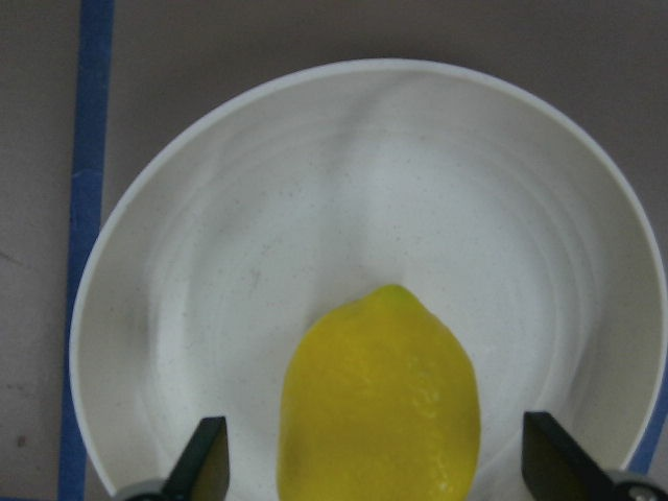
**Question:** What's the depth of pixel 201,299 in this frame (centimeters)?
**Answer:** 16.8 cm

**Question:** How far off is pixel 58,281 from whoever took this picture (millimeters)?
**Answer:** 167 mm

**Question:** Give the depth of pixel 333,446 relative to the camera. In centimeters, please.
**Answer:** 12.6 cm

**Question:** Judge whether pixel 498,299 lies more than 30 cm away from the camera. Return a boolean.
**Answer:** false

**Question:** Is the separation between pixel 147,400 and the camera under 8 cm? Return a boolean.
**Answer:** false

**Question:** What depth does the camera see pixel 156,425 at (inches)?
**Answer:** 6.7 in

